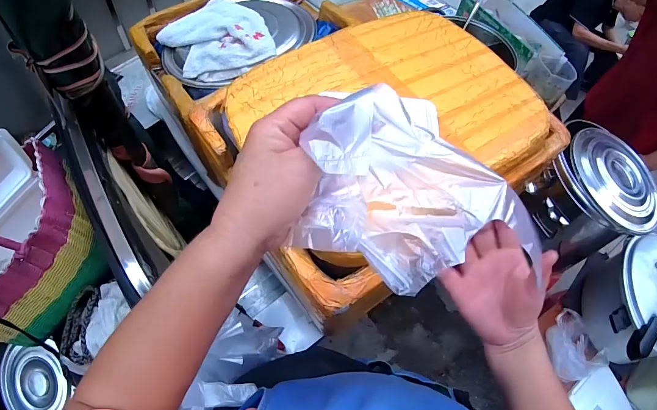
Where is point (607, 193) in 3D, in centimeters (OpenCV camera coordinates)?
(62.3, -5.9, 68.0)

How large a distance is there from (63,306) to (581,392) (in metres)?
1.25

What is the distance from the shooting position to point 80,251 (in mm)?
520

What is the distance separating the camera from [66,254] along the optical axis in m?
0.49

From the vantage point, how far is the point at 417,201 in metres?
0.26

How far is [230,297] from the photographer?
10.57 inches

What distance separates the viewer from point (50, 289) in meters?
0.49

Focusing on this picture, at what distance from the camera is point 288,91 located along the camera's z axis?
58.0 centimetres

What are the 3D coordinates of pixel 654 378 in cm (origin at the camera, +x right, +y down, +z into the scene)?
(98.2, 45.7, 71.1)

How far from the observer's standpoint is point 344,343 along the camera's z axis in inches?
51.09

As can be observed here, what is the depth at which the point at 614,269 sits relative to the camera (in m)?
0.88

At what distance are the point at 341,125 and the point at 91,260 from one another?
0.54 metres

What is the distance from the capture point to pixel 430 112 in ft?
1.65

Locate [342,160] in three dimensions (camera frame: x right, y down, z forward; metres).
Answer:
(0.009, -0.028, 0.234)

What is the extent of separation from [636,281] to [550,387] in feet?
2.07
